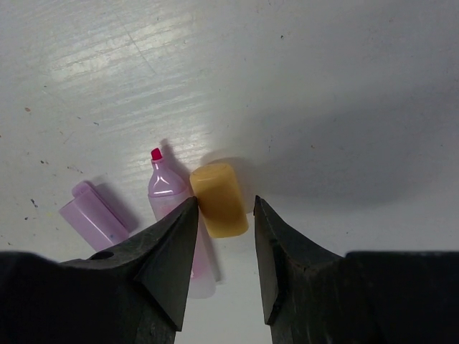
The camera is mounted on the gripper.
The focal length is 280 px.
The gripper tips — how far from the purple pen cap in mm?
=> 81 millimeters.
